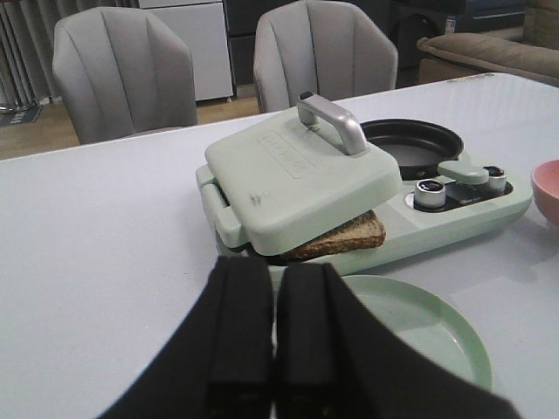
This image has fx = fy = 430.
what is distance of the surface at (183, 216) to the camera
Answer:
~23.9 inches
Which is closer to where the photo was taken from, the surface at (224, 239) or the surface at (310, 75)?
Answer:
the surface at (224, 239)
Tell me if the surface at (454, 101) is beyond 70 inches from the camera.
Answer:
no
From where the camera is, is the surface at (212, 134) the more distant one compared to the surface at (426, 134)?
Answer:
yes
what is distance of the surface at (301, 181) to the camera
Answer:
~17.2 inches
What's the 3D distance the surface at (301, 181) to the surface at (212, 134)?
Answer:
~18.3 inches
I need the actual distance from the surface at (454, 101) to the surface at (310, 75), not the on-screen one.
Answer:
~23.6 inches
Can you estimate how far the surface at (183, 216) is from the surface at (224, 239)?
Answer:
~7.6 inches
